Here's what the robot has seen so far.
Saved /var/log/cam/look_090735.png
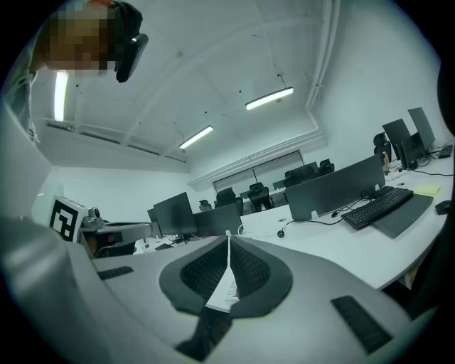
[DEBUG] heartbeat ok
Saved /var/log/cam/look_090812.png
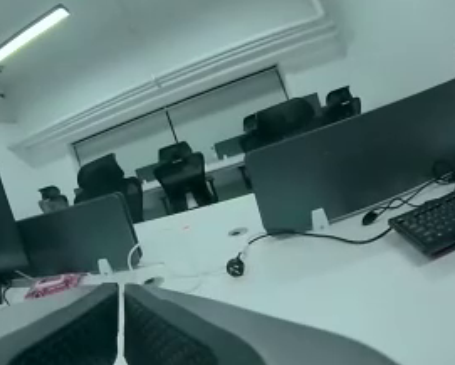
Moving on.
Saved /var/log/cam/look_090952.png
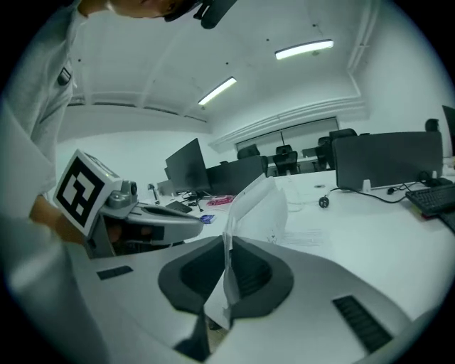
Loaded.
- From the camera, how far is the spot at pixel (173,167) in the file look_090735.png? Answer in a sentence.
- I'd say 4.01 metres.
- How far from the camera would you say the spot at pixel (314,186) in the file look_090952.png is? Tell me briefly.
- Roughly 0.57 metres from the viewpoint.
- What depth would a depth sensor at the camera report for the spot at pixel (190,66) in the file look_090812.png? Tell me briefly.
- Somewhere near 3.16 metres.
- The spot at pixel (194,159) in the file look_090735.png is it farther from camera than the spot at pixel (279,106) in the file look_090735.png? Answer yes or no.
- yes
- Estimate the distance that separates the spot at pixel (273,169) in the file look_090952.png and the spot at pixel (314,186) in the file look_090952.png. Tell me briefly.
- 2.59 metres
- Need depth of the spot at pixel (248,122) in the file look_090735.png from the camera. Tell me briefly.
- Approximately 3.55 metres.
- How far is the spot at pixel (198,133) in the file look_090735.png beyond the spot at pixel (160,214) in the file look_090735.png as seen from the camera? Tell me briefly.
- 1.66 metres farther.
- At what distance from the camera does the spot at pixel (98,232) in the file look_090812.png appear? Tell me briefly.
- Maybe 0.73 metres.
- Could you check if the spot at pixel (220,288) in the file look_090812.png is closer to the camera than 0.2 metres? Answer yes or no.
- no
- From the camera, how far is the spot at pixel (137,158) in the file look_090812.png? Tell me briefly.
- Maybe 4.03 metres.
